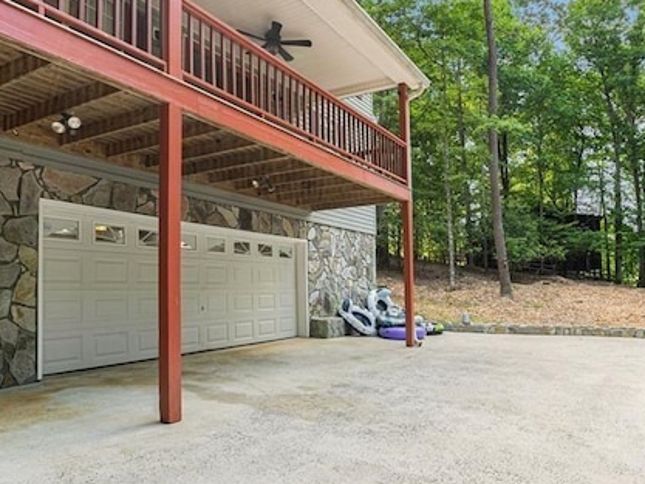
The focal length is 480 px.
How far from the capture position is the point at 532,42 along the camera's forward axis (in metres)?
17.9

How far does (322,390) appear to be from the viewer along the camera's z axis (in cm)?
477

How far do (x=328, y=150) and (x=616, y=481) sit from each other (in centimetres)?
455

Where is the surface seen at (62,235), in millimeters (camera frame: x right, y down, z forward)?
(-2887, -66, 5862)

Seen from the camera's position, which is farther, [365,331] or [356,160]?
[365,331]

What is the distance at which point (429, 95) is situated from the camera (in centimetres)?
1511

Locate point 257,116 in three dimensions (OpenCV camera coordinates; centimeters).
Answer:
(-63, -125, 497)

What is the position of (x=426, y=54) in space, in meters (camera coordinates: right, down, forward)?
(3.16, -5.64, 14.35)

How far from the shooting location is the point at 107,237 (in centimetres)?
631

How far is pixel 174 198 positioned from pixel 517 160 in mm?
18378

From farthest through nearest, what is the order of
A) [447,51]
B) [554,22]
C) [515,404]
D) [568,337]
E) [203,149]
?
[554,22], [447,51], [568,337], [203,149], [515,404]

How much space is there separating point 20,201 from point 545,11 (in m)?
19.5

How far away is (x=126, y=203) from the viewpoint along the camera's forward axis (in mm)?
6430

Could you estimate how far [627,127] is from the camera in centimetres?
1755

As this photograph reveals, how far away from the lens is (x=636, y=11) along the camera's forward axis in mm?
17108

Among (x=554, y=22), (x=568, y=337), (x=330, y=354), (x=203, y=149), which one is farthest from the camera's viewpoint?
(x=554, y=22)

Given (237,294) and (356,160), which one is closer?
(356,160)

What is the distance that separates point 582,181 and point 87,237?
17712mm

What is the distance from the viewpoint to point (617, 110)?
58.5 ft

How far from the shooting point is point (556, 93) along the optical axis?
17161mm

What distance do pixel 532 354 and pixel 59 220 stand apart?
629cm

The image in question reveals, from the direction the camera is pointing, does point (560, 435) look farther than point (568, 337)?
No

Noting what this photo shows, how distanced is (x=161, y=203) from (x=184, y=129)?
1529 millimetres
